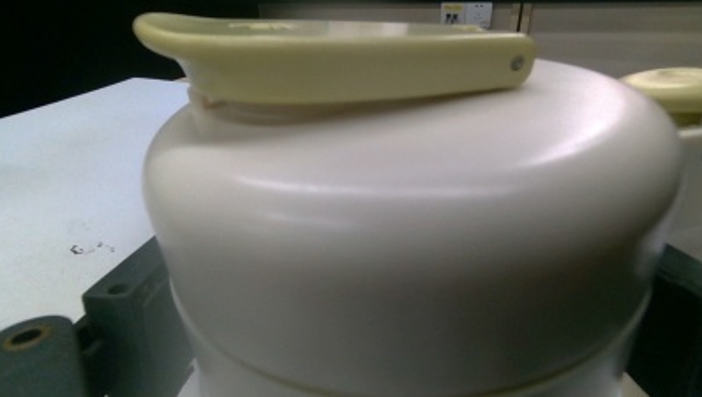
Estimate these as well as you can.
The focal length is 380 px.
(1) Guess how far the cream-white domed plastic lid @ [408, 228] is from the lens. Use cm.
Solution: Around 4.2cm.
(2) The cream-white domed plastic lid @ [408, 228] to the spot at [163, 283], how far (cm)?
Solution: Around 4.7cm.
(3) The spot at [350, 96] and the spot at [639, 355]: distance (cm)?
Solution: Around 7.1cm.
(4) How much more distant from the viewpoint is the spot at [147, 226] than the spot at [350, 96] (cm)?
Solution: Around 20.1cm.
(5) What's the camera depth reading for the spot at [34, 53] (cm)?
Solution: Around 86.1cm.
